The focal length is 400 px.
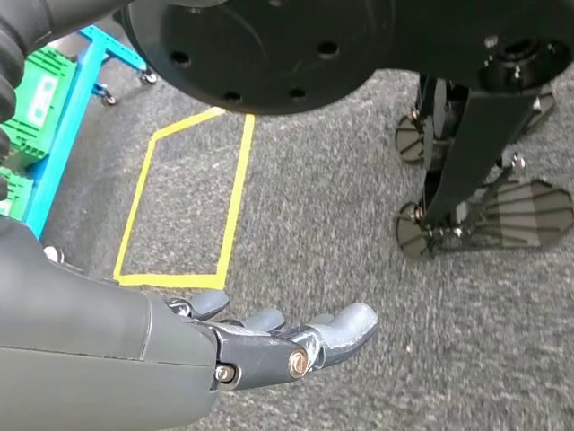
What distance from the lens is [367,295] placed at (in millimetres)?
800

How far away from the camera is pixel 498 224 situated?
0.677 m

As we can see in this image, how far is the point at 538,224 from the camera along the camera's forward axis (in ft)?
2.121

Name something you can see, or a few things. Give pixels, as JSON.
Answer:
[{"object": "blue-framed rack", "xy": [68, 108]}]

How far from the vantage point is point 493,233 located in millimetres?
677

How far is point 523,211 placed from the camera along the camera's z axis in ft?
2.175

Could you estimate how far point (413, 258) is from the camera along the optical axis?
76.7cm

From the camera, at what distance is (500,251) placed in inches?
26.61

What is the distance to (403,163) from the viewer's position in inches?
33.34
